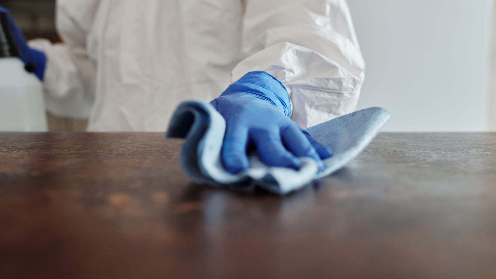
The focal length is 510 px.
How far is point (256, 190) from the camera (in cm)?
55.5
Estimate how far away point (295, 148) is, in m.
0.623
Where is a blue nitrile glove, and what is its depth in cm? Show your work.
Position in the image: (263, 125)
Edges: (226, 89), (320, 169)
Apparent size = √((320 − 226)² + (169 − 89)²) = 123 px
Actual size ≈ 16.0 cm
Distance from the camera = focal length × actual size / apparent size = 510 × 16.0 / 123 = 66.3 cm
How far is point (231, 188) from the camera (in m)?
0.563
